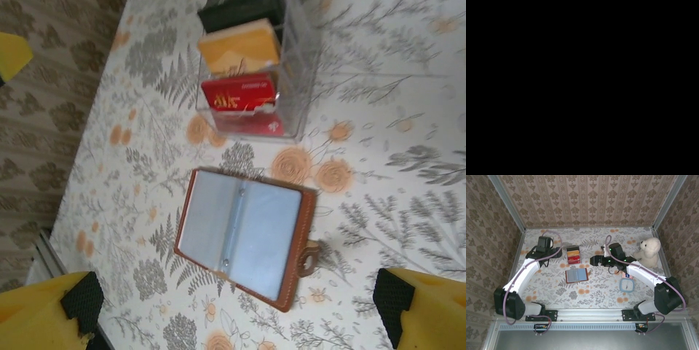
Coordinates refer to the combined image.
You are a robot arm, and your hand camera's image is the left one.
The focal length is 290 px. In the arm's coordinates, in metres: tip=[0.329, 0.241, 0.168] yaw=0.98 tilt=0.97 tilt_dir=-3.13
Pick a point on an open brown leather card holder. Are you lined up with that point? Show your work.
Open brown leather card holder: at (243, 233)
Spot straight below the gripper: (370, 270)
Error right in the image ≈ -0.106 m
Error up in the image ≈ 0.035 m
Image right, in the arm's axes = (cos(yaw), sin(yaw)) = (cos(0.98), sin(0.98)) = (0.557, 0.830)
Image up, in the arm's axes = (-sin(yaw), cos(yaw)) = (-0.830, 0.557)
Move = error right × image right + error up × image up = -0.106 × (0.557, 0.830) + 0.035 × (-0.830, 0.557) = (-0.088, -0.068) m
Target = tip + move = (0.329, 0.241) + (-0.088, -0.068) = (0.241, 0.173) m
Distance to move = √((-0.088)² + (-0.068)²) = 0.111 m
Lined up (within 0.02 m)? 0.111 ≥ 0.02, so no
